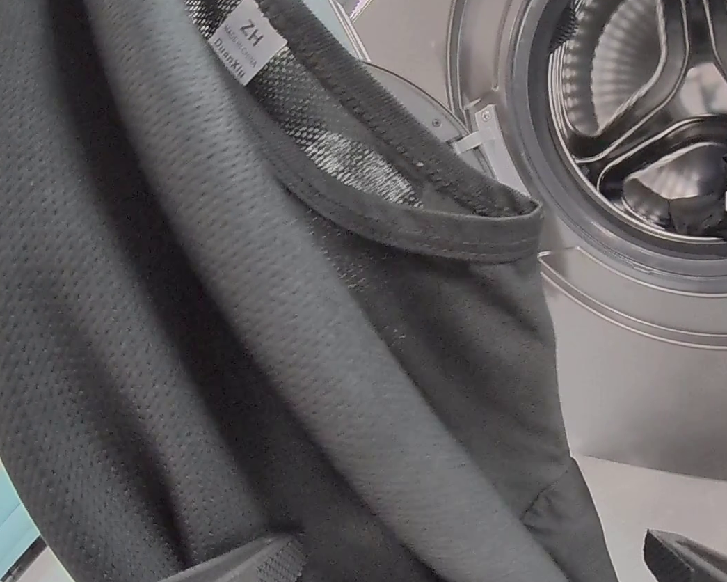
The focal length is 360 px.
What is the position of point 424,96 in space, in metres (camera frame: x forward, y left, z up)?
(0.334, -0.049, 0.190)

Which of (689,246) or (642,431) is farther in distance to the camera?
(642,431)

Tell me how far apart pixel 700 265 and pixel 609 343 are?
14.1cm

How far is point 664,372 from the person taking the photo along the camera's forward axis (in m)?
0.29

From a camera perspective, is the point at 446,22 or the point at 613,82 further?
the point at 613,82

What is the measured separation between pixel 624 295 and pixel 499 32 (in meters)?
0.29

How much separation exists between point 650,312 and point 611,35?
1.438 feet

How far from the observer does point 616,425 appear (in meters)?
0.38

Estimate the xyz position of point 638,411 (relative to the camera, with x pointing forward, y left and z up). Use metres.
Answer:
(0.342, -0.335, -0.142)

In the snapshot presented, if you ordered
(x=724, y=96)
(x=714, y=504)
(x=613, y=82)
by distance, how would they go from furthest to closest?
(x=613, y=82) → (x=724, y=96) → (x=714, y=504)

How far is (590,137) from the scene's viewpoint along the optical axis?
51.3 cm

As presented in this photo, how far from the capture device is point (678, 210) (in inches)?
12.97

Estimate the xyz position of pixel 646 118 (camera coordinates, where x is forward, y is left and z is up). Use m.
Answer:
(0.415, -0.398, 0.283)

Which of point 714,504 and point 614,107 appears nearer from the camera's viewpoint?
point 714,504

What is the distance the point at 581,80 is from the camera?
1.580 ft

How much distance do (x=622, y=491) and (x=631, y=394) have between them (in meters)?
0.17

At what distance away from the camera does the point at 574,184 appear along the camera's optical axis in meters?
0.34

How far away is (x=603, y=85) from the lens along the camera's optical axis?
454 mm

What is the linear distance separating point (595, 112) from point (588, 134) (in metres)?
0.04

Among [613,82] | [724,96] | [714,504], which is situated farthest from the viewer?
[613,82]

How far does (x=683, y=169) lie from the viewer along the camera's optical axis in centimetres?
40.9

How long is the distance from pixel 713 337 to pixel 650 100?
0.38 m

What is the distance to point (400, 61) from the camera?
39.6 cm
